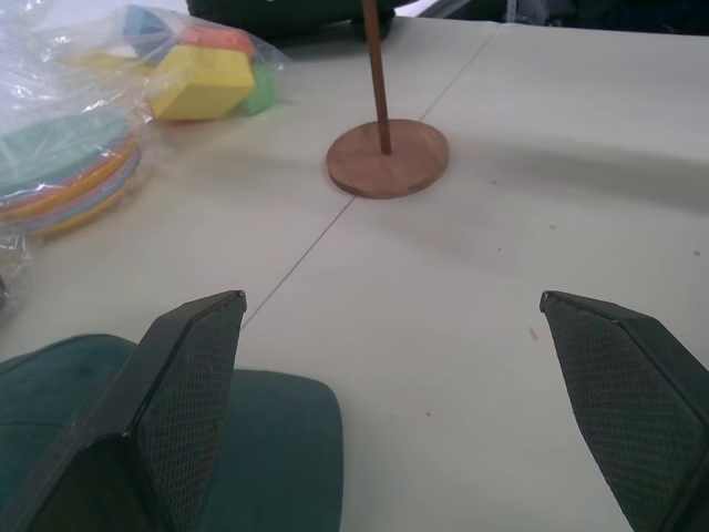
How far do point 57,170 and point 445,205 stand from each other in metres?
0.413

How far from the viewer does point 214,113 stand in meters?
0.588

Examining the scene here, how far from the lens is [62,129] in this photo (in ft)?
1.634

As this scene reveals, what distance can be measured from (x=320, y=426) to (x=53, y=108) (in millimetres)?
508

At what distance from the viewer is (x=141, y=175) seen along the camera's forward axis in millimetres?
535

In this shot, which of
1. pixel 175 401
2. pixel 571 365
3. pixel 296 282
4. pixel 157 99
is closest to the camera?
pixel 175 401

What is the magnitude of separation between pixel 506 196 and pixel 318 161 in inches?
8.71

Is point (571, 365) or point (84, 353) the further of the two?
point (84, 353)

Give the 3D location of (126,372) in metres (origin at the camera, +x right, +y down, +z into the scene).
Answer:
(-0.034, 0.016, 0.064)

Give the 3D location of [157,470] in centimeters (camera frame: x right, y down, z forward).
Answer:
(-2.7, 2.8, 6.0)

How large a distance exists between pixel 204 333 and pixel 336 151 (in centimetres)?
45.5

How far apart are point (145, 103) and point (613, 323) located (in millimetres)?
612

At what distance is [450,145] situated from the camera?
50.7 centimetres

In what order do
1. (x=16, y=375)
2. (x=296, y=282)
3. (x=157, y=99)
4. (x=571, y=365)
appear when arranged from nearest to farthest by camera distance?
(x=571, y=365)
(x=16, y=375)
(x=296, y=282)
(x=157, y=99)

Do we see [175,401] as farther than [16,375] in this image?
No

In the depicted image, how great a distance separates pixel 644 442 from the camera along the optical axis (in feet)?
0.224

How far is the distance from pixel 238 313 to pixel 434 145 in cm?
43.7

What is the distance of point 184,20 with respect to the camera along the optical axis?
0.560m

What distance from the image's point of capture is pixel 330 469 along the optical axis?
0.258 metres

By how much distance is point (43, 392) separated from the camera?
0.233 m

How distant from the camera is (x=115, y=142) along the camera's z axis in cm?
49.5

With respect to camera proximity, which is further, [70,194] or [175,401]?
[70,194]

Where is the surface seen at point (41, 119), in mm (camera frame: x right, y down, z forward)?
(-369, -176, 507)
